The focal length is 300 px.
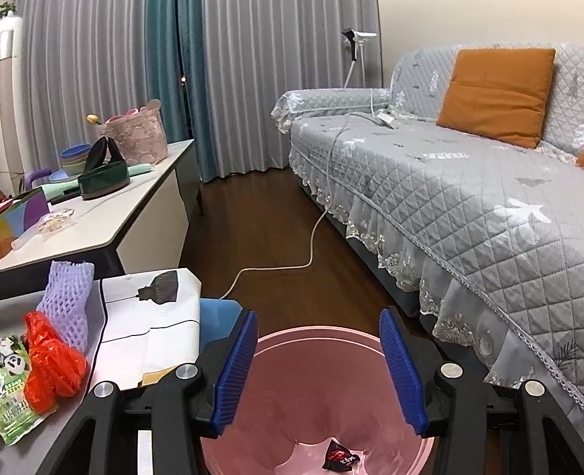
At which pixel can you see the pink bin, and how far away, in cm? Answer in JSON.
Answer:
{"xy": [318, 385], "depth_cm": 39.3}

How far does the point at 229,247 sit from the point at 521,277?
1.047 meters

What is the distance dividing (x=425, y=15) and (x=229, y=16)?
52.83 inches

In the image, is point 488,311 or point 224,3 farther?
point 224,3

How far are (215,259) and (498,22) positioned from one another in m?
1.577

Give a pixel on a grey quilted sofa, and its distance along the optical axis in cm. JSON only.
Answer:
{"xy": [511, 215], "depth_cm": 31.3}

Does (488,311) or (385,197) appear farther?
(385,197)

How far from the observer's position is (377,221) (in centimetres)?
70.0

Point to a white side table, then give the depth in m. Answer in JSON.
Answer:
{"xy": [92, 215], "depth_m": 0.477}

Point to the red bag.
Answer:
[50,362]

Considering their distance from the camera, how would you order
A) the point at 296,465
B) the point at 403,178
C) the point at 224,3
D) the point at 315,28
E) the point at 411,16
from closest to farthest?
the point at 296,465 → the point at 403,178 → the point at 411,16 → the point at 224,3 → the point at 315,28

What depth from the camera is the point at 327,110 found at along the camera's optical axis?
5.259ft

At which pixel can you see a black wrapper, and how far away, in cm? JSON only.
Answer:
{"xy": [341, 457], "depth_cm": 40.3}

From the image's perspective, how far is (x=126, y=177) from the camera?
0.647 m

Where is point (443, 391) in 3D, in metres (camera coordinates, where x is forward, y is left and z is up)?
(0.067, -0.042, -0.043)

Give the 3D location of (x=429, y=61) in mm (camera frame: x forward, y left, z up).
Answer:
(1248, -712, 951)

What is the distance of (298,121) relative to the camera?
150.9cm

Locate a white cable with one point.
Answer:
(311, 251)

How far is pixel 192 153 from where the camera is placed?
50.58 inches

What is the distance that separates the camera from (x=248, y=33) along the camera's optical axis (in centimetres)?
176.1

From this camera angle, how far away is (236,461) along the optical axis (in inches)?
11.31

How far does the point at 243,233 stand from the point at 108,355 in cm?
100.9

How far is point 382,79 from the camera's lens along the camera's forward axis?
2.031m
